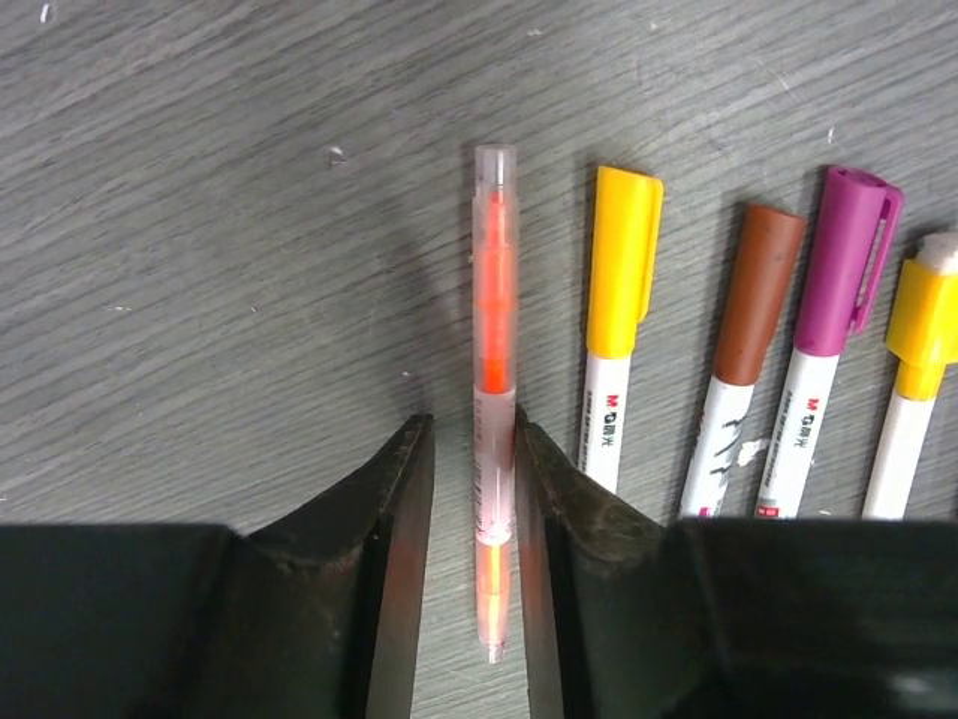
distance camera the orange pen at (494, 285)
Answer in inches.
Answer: Approximately 5.0 inches.
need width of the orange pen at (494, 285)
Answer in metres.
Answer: Approximately 0.010 metres.
